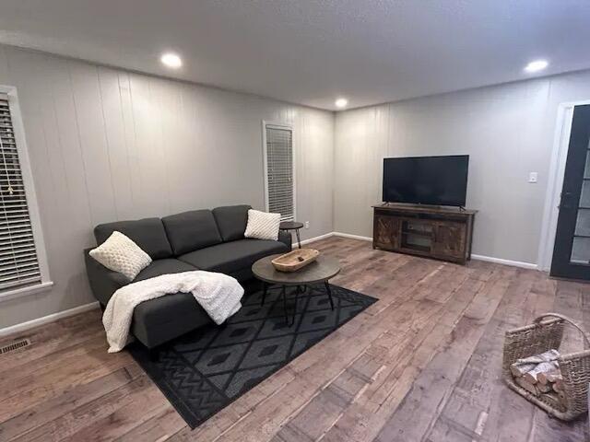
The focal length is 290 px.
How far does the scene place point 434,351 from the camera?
224cm

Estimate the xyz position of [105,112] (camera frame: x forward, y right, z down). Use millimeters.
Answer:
(2984, -1920, -1098)

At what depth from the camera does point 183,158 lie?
3629mm

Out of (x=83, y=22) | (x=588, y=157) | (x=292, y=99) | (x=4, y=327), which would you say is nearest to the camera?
(x=83, y=22)

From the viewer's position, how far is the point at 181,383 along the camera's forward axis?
1.94 meters

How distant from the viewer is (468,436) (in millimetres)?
1541

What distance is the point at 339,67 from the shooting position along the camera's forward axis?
3.07 meters

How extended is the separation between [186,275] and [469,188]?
3.97 metres

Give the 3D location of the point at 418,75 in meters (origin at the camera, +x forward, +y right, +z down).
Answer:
(3.37, 1.41, -1.67)

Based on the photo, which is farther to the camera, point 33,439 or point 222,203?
point 222,203

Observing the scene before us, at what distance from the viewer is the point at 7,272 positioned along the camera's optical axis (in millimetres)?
2547

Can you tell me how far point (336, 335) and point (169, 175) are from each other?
2.61 meters

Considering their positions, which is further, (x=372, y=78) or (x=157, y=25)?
(x=372, y=78)

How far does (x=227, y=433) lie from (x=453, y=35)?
125 inches

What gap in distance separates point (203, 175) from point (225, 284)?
1864mm

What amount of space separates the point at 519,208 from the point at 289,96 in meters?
3.49

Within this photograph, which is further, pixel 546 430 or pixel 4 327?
pixel 4 327

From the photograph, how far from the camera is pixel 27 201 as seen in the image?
2596 mm

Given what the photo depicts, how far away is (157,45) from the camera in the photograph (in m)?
2.48

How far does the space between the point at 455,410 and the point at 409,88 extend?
3715mm

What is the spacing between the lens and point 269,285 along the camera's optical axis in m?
3.42

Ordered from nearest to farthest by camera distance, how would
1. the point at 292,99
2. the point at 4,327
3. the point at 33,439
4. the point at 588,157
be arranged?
1. the point at 33,439
2. the point at 4,327
3. the point at 588,157
4. the point at 292,99

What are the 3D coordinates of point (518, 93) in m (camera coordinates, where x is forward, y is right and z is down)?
(3.72, 2.83, -1.61)
